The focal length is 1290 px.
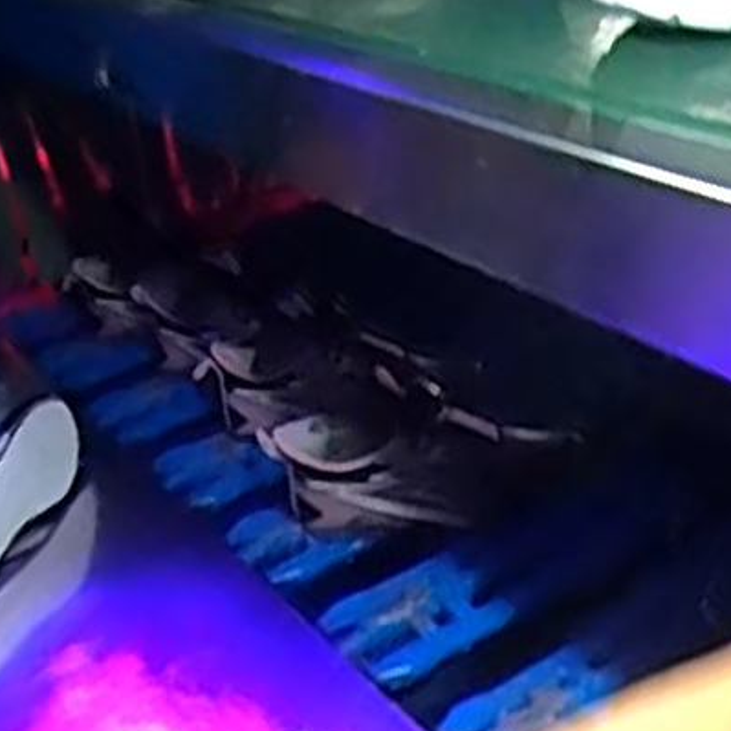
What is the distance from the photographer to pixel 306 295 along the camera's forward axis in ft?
3.77

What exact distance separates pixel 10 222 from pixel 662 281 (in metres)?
1.13

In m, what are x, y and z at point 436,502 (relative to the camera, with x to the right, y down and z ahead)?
(0.055, 0.105, 0.994)

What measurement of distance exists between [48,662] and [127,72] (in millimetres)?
800

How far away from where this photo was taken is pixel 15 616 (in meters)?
0.97

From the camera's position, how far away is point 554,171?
0.56 meters

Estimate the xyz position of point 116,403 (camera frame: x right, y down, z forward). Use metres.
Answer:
(-0.239, 0.037, 1.231)

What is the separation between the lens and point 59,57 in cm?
140.4

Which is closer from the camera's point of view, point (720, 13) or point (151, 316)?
point (720, 13)

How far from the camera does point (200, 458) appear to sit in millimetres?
1119

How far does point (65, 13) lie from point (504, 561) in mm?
797

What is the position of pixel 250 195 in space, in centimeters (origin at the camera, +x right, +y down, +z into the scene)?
(-14.2, -20.9, 157.0)

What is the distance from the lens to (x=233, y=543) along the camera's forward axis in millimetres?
1007

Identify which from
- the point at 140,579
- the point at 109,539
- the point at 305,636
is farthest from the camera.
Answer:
the point at 109,539

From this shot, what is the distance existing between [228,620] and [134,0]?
2.629 feet

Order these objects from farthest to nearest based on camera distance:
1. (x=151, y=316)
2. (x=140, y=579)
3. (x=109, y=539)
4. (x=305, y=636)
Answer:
(x=151, y=316)
(x=109, y=539)
(x=140, y=579)
(x=305, y=636)

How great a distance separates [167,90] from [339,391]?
0.57 meters

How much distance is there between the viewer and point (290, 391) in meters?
1.11

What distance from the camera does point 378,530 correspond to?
1.00 m

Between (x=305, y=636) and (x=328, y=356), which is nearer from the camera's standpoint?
(x=305, y=636)

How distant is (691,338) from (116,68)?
108.1cm

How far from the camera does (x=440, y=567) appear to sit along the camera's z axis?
94.9cm

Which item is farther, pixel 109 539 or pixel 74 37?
pixel 74 37
